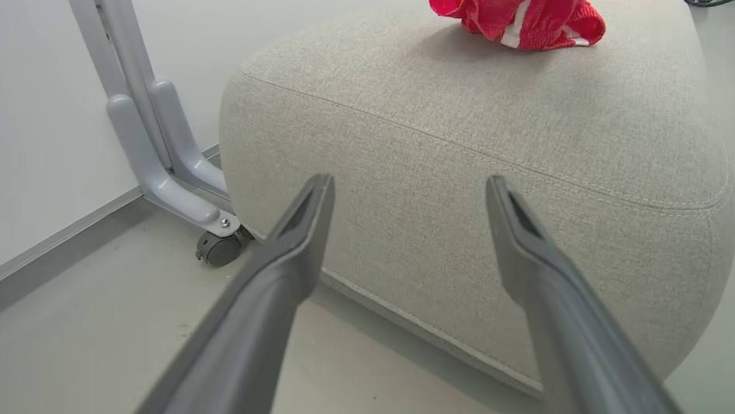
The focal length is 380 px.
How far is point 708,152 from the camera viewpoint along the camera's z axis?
287 mm

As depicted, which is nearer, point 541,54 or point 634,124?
point 634,124

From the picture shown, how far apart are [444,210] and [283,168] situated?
18.7 cm

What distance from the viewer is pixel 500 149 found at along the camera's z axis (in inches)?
11.91

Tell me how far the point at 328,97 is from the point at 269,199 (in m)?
0.151

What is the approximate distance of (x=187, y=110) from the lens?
0.686 meters

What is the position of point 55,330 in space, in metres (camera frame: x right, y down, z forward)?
(-0.422, 0.168, 0.552)

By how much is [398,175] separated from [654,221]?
20.1 cm

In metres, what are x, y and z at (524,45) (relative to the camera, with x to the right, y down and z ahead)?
(0.162, -0.165, 0.363)

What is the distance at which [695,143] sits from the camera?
0.952 ft

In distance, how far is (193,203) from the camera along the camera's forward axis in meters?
0.641

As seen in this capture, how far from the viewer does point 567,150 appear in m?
0.288

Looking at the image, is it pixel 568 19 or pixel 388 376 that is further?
pixel 388 376

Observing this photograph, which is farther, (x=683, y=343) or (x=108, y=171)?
(x=108, y=171)

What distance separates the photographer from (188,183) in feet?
2.294

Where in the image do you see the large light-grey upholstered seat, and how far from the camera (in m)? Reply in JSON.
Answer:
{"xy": [484, 154], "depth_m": 0.306}

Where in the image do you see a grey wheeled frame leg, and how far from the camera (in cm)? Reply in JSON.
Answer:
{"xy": [147, 159], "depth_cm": 64.4}

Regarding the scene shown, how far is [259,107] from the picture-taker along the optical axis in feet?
1.357

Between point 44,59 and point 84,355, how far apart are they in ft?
1.257
